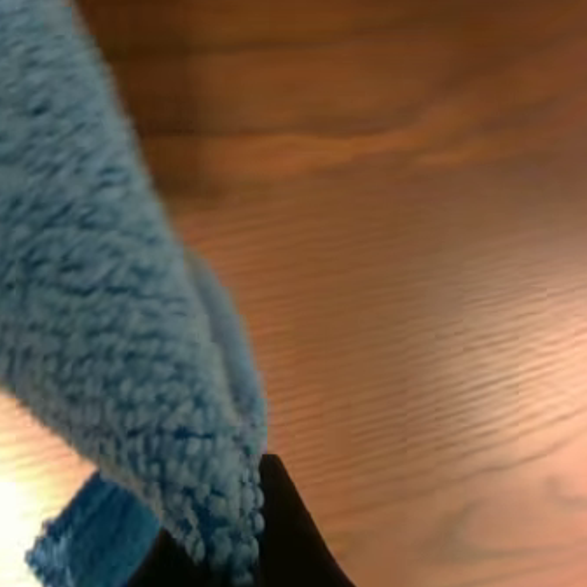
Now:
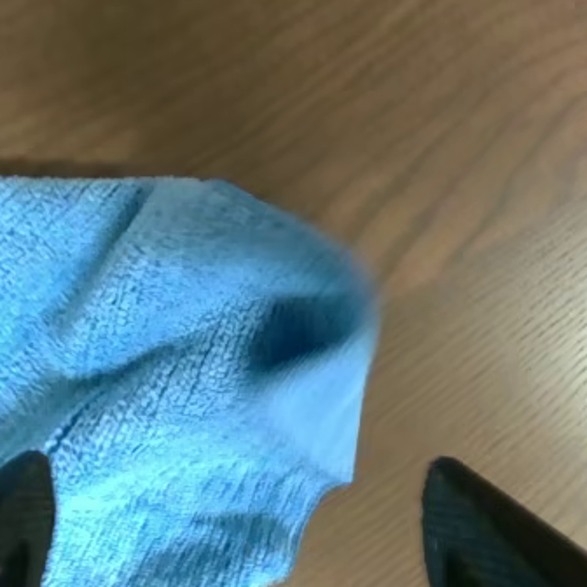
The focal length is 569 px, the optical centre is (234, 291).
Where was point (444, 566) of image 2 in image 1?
on the gripper
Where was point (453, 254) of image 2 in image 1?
out of view
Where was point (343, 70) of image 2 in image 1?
out of view
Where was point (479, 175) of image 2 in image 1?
out of view
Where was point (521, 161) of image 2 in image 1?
out of view
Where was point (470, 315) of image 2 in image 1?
out of view
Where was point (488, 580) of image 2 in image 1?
on the gripper
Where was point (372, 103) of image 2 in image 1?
out of view
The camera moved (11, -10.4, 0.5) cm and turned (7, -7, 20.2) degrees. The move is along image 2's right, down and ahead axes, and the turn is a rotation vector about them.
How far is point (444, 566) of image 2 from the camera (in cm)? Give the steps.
In image 1: it moves with the camera, so can't triangulate
Depth: about 8.6 cm
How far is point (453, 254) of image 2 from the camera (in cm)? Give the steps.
In image 1: out of view, so can't triangulate
Depth: about 25.8 cm
